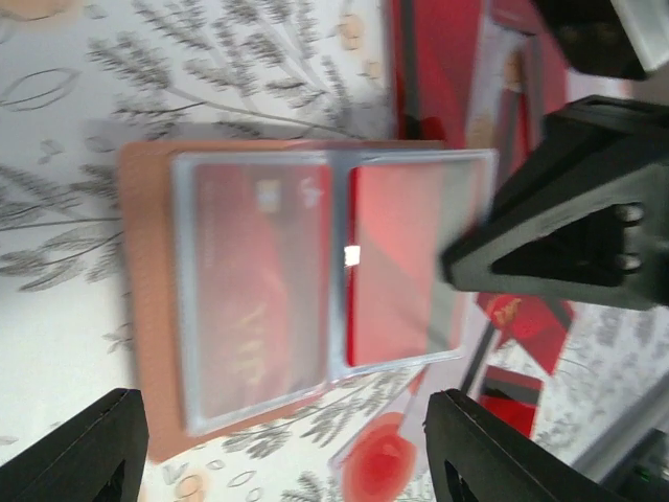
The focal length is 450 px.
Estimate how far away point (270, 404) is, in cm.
16.7
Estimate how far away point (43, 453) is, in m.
0.06
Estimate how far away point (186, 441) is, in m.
0.15
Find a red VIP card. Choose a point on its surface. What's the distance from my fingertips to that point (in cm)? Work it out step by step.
Where the fingertips would meet: at (288, 413), depth ≈ 9.5 cm
Red VIP card: at (260, 201), depth ≈ 15.2 cm
Ahead = object depth - fingertip depth = 15.2 - 9.5 = 5.7 cm
Right of the fingertips ≈ -0.8 cm
Down from the fingertips ≈ -5.1 cm
Total distance = √(ahead² + right² + down²) = √(5.7² + (-0.8)² + (-5.1)²) = 7.7 cm
